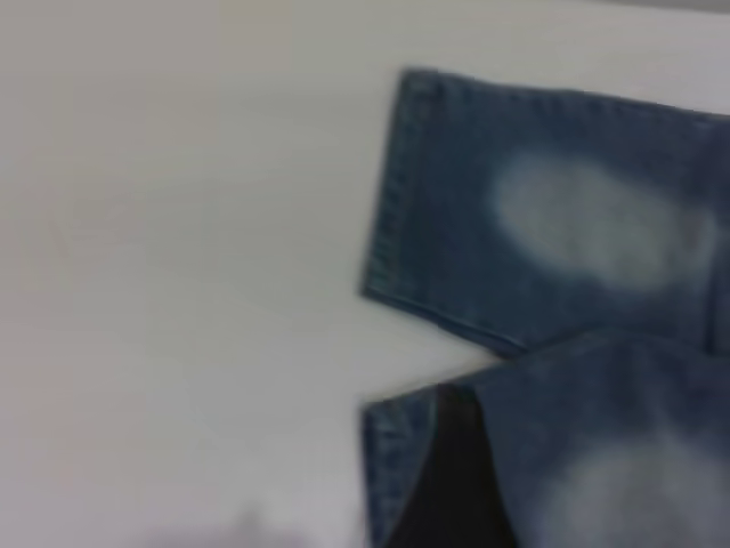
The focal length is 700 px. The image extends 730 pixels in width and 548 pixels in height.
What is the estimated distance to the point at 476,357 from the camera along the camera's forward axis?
1.529 feet

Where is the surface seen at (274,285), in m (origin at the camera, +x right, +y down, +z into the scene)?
(-0.065, 0.002, 0.462)

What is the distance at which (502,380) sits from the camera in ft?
1.489

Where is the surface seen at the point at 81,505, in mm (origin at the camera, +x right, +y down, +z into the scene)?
(-161, 124, 391)

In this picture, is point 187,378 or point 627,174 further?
point 627,174

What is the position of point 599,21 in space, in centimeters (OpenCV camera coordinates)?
(19.4, -22.5, 60.6)

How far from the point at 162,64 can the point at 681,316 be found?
41.4 centimetres

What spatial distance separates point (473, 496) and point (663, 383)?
16.22 inches

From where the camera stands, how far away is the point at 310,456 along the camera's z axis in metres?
0.423

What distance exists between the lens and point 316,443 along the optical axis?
0.427 metres

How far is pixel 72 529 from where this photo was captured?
15.18 inches

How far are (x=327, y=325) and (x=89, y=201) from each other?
0.177m

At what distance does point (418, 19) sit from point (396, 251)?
214 millimetres

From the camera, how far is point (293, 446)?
0.423m

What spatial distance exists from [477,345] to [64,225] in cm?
28.1

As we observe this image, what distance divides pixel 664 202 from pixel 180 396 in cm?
37.8

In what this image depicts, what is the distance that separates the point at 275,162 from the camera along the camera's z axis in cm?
49.9

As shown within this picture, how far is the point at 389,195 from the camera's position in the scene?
50.2cm

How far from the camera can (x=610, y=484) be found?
441 mm
